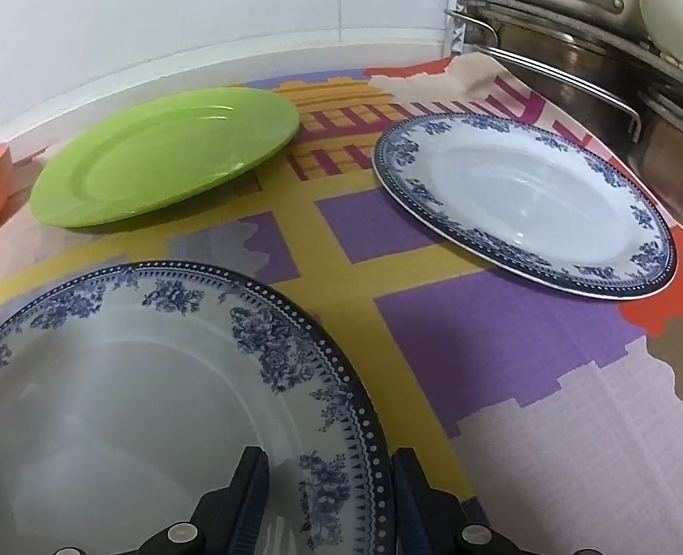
Prompt: How far away from the viewer does pixel (574, 297) sit?
Response: Around 18.1cm

Prompt: Looking at this photo, what's the depth of pixel (223, 350)?
Response: Around 14.0cm

Prompt: Let me check the distance from pixel (137, 424) to pixel (223, 350).
Response: Around 4.3cm

Prompt: How much is the distance from pixel (511, 135) to pixel (149, 513)?
Response: Around 34.9cm

